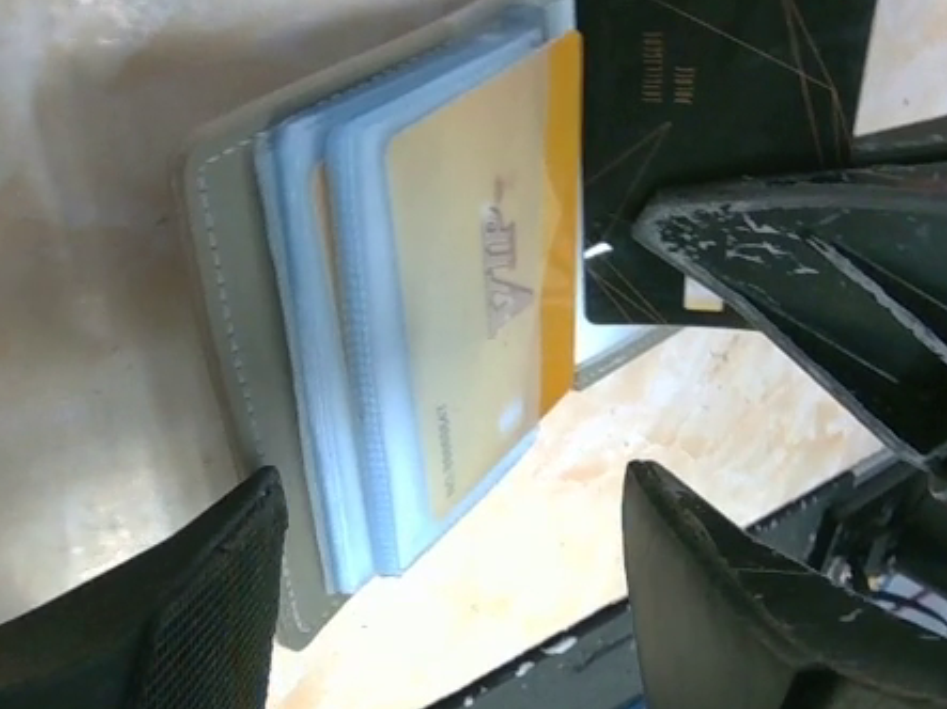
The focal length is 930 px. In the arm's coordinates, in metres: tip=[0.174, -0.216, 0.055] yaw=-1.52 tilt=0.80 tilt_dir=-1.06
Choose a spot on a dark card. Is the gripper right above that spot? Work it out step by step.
Dark card: pixel (725, 43)
Spot straight below the gripper: (397, 439)
Error right in the picture ≈ 0.077 m
Error up in the picture ≈ 0.056 m
Picture right, in the arm's axes = (cos(yaw), sin(yaw)) = (cos(-1.52), sin(-1.52)) = (0.051, -0.999)
Picture up, in the arm's axes = (-sin(yaw), cos(yaw)) = (0.999, 0.051)
Move = error right * picture right + error up * picture up = 0.077 * (0.051, -0.999) + 0.056 * (0.999, 0.051) = (0.060, -0.074) m
New position = tip + move = (0.174, -0.216) + (0.060, -0.074) = (0.234, -0.290) m
Distance to move = sqrt(0.060^2 + (-0.074)^2) = 0.095 m
Lined up (within 0.02 m)? 0.095 >= 0.02, so no
